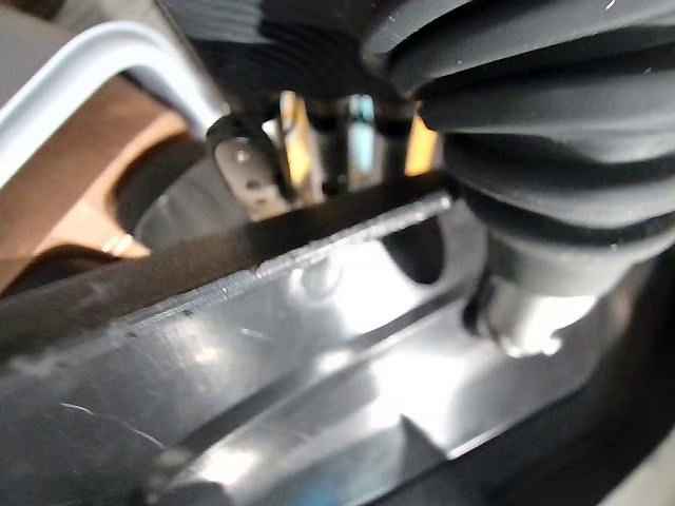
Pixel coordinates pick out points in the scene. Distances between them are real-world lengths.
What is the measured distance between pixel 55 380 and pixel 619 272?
13.9cm

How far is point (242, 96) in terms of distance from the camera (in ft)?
0.283

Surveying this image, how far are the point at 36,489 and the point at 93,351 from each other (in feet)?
0.249

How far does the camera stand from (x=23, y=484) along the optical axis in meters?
0.095

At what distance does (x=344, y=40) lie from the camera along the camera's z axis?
68mm

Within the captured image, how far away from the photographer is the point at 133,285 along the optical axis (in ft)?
0.237

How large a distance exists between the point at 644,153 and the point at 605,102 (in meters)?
0.011

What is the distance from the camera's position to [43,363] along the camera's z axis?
0.067 metres

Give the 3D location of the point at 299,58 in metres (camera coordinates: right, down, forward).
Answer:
(-0.012, -0.048, 0.074)

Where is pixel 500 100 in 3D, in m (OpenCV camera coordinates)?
(0.026, -0.027, 0.054)

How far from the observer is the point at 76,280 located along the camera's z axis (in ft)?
0.252

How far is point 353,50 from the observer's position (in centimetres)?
7.0

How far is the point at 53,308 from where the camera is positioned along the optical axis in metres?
0.072

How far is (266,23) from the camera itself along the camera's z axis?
0.066 m

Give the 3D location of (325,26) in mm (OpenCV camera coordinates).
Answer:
(-5, -48, 65)
